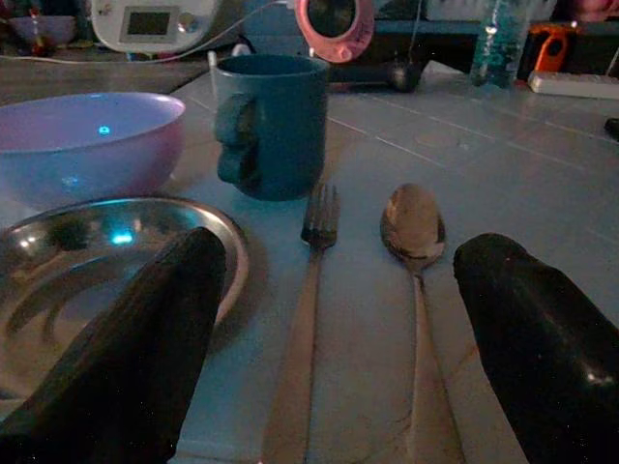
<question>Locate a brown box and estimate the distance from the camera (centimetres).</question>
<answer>Not in this picture</answer>
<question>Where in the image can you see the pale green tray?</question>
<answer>Not found</answer>
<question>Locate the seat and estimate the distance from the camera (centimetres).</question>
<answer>Not visible</answer>
<question>For the log: distance between the surface at (412, 292) and the fork @ (307, 318)? [centimetres] Leave out the unit.</question>
<answer>5</answer>
